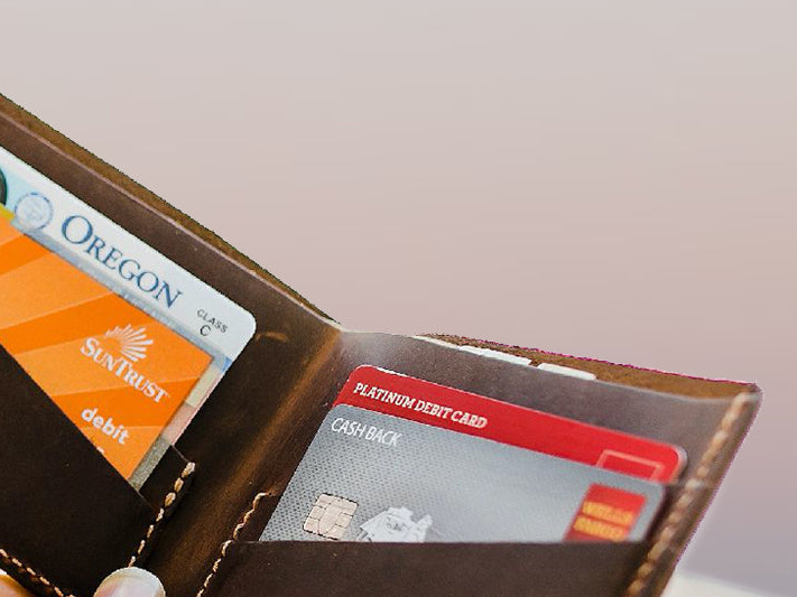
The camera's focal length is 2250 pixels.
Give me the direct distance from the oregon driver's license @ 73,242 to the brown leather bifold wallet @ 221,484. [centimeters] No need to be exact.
6 centimeters.

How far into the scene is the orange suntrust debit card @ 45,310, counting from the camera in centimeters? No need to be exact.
48 centimeters.

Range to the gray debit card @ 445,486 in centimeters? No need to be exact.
45 centimeters.

